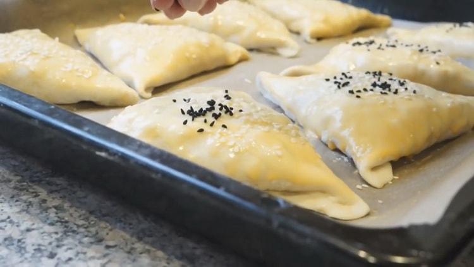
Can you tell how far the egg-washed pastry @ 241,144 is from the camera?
41.6 cm
